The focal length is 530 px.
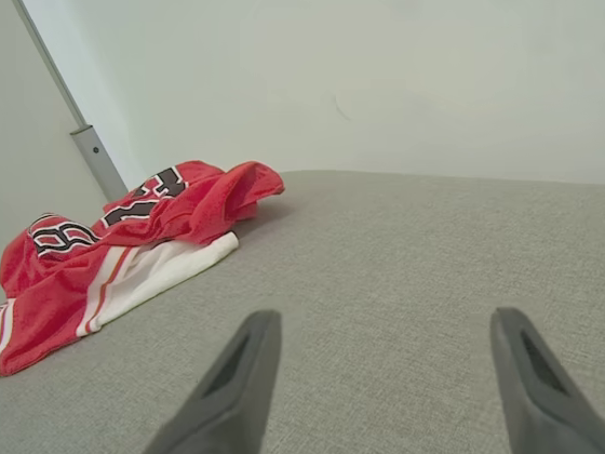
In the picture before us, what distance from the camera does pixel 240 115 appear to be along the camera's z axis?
86.5 cm

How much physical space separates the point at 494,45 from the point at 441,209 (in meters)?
0.231

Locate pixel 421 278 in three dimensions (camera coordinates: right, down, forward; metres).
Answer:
(0.069, 0.029, 0.299)

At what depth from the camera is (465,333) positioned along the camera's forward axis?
0.801 ft

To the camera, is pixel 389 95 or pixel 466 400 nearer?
pixel 466 400

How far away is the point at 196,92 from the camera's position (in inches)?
36.03

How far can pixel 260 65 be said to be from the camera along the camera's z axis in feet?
2.563

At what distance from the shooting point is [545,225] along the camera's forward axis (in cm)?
31.4

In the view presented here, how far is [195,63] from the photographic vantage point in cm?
87.9

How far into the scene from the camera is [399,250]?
13.29 inches

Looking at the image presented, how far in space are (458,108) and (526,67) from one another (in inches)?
3.66

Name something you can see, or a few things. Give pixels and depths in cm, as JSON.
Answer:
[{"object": "garment", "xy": [104, 259], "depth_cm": 40.8}]

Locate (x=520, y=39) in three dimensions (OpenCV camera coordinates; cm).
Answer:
(20.9, -18.3, 49.6)

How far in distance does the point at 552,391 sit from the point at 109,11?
103.2 cm

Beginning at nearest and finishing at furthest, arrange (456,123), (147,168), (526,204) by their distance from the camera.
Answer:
(526,204), (456,123), (147,168)

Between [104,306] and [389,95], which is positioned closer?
[104,306]

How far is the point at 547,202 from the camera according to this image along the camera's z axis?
1.145ft
